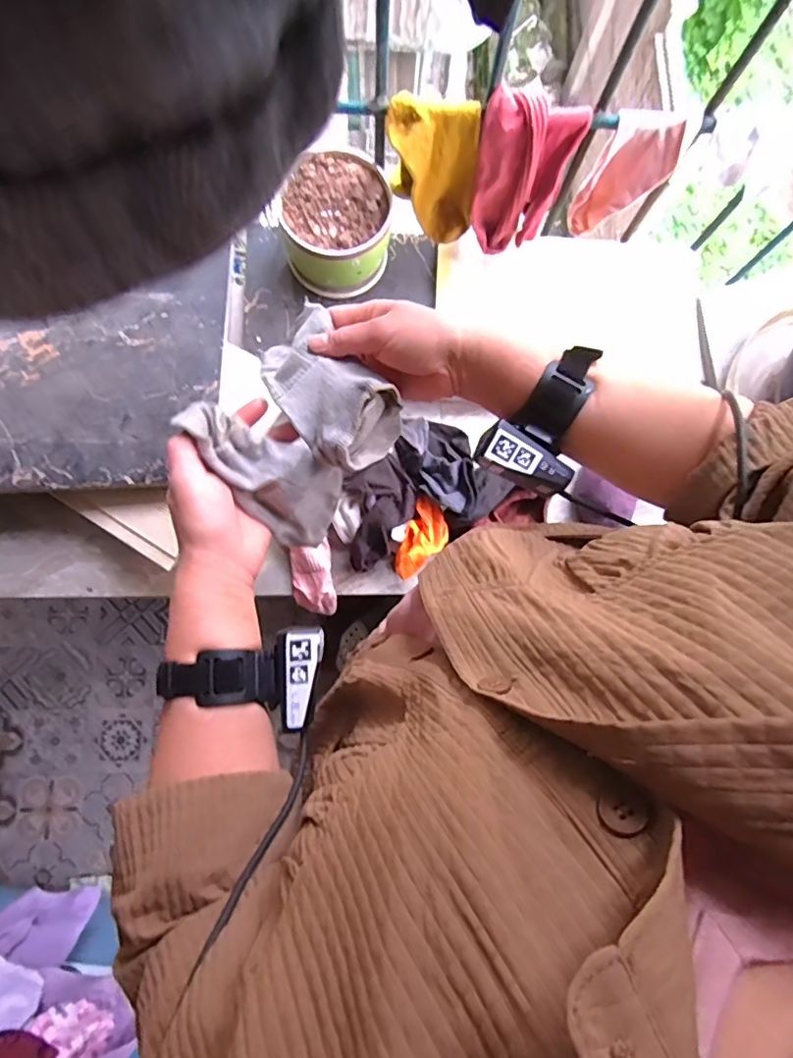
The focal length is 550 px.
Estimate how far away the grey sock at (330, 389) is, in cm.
42.9
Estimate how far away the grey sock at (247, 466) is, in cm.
42.3
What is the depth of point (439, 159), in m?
0.579
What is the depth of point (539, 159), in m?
0.581
